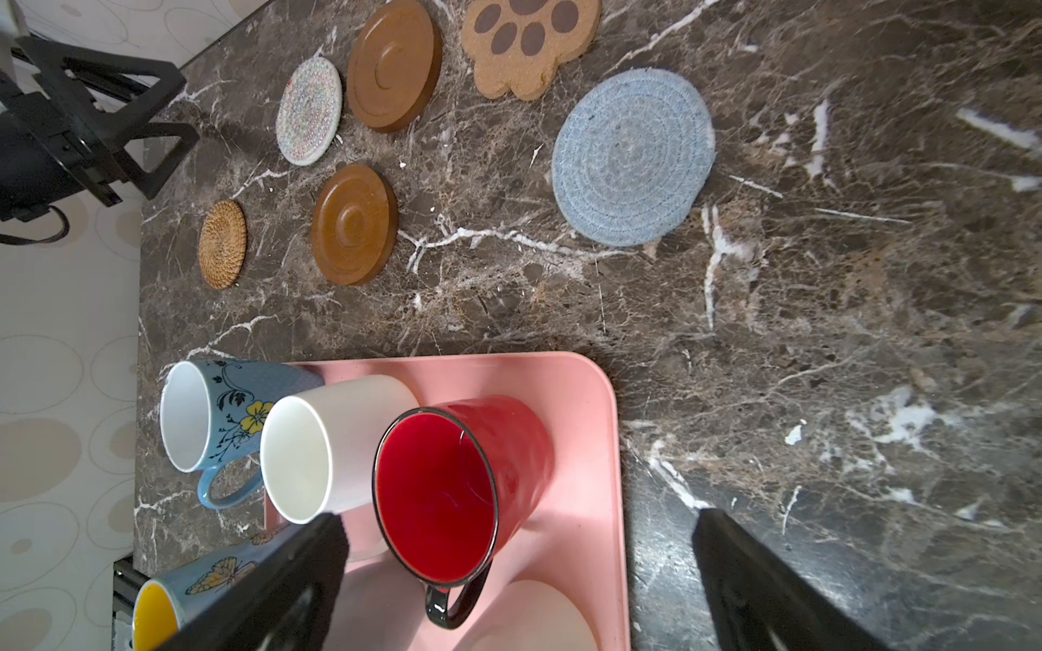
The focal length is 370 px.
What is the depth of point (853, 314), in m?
0.191
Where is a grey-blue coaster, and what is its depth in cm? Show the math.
Pixel: (635, 150)
Edge pixels: (566, 120), (699, 191)
Span in pixels = √((699 - 566)² + (191 - 120)²) = 151 px
Physical span ≈ 10.3 cm
Distance from the camera = focal length × physical span / span in pixels = 370 × 10.3 / 151 = 25.2 cm
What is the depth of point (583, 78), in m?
0.263
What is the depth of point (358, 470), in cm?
24.8
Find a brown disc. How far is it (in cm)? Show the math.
Pixel: (356, 211)
Edge pixels: (348, 284), (360, 165)
Span in pixels = √((360 - 348)² + (284 - 165)²) = 120 px
Physical span ≈ 10.7 cm
Distance from the camera = focal length × physical span / span in pixels = 370 × 10.7 / 120 = 33.0 cm
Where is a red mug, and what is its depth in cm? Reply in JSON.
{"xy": [453, 457], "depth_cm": 26.7}
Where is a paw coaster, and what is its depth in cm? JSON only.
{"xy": [519, 37], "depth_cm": 28.1}
